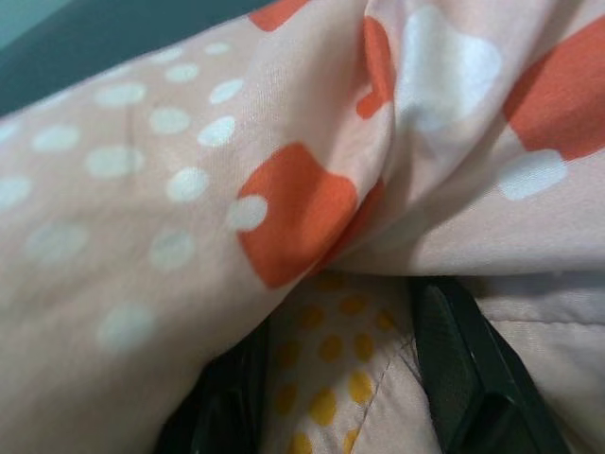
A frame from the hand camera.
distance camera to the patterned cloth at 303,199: 0.07 m
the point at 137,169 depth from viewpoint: 0.07 m
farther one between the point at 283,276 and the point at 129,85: The point at 129,85
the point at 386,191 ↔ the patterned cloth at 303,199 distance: 0.02 m
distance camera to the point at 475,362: 0.07 m
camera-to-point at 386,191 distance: 0.08 m
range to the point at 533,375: 0.08 m
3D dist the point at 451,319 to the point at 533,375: 0.02 m
